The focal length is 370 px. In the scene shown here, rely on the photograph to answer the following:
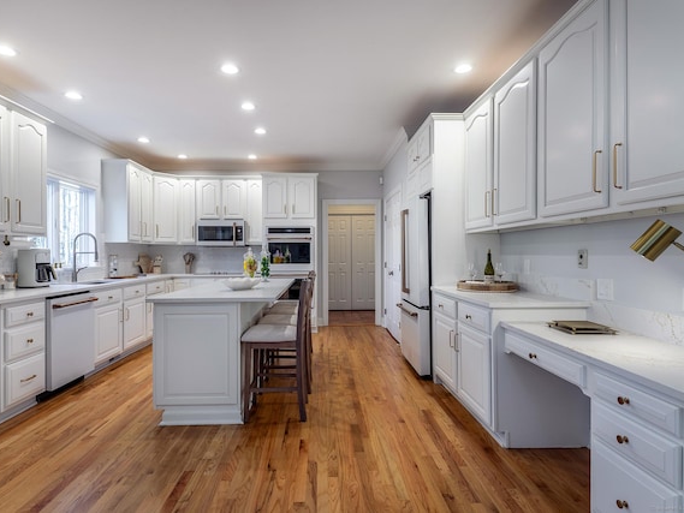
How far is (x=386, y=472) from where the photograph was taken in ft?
6.72

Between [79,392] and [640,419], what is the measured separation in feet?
12.7

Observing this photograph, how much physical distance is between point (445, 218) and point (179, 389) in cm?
253

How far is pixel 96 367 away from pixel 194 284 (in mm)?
1939

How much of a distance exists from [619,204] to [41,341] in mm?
3934

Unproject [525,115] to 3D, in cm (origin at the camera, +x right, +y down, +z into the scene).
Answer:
(115, -88, 239)

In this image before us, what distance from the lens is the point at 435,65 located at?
3015 mm

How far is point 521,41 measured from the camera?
271 cm

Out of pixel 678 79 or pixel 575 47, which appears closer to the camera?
pixel 678 79

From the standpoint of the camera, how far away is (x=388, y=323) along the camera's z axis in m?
5.79

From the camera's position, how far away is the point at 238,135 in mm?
4676

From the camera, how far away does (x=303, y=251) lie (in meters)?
5.61

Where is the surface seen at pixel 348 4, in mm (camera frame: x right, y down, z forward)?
(33, -1515, 2247)

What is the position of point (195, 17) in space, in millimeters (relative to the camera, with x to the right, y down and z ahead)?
(-933, -1517, 2337)

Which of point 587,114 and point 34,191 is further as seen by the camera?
point 34,191

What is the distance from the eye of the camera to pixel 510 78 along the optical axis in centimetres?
257

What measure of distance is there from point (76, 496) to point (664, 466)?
7.94 ft

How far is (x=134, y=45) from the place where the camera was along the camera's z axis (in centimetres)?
263

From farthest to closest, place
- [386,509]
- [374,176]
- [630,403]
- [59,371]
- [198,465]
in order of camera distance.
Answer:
[374,176] > [59,371] > [198,465] > [386,509] > [630,403]

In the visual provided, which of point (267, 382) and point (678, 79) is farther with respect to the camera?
point (267, 382)

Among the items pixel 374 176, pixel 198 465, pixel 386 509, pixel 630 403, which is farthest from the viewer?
pixel 374 176

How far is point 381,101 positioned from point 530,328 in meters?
2.60

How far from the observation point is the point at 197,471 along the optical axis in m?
2.02
